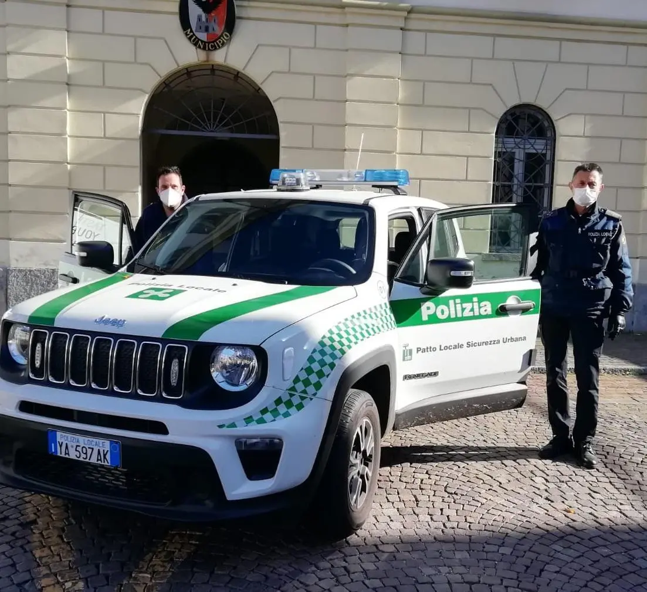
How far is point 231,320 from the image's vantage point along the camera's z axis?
123 inches

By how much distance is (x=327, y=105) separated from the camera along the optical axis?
10.6 m

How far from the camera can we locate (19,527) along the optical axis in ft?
12.1

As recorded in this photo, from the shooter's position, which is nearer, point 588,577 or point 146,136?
point 588,577

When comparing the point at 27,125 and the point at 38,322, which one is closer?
the point at 38,322

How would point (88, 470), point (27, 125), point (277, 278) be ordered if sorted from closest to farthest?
point (88, 470)
point (277, 278)
point (27, 125)

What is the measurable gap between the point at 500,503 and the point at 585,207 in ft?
7.04

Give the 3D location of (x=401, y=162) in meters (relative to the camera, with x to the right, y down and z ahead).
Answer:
(1.21, -2.08, 10.84)

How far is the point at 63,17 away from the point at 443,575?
952cm

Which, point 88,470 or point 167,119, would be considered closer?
point 88,470

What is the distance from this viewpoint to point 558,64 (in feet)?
36.0

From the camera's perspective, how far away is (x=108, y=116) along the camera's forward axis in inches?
405

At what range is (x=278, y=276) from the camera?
12.7ft

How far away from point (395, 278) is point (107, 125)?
297 inches

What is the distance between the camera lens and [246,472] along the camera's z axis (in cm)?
301

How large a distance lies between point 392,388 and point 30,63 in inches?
336

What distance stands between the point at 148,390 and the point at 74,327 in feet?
1.63

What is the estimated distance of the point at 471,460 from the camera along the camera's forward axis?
5.01 meters

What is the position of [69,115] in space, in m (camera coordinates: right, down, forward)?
(-3.70, -2.63, 10.18)

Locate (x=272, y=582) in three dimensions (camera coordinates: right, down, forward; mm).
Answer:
(-232, 1303, 3176)

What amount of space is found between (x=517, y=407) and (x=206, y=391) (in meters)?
2.66

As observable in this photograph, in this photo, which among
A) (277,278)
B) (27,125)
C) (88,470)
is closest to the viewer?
(88,470)

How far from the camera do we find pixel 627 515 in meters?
4.13
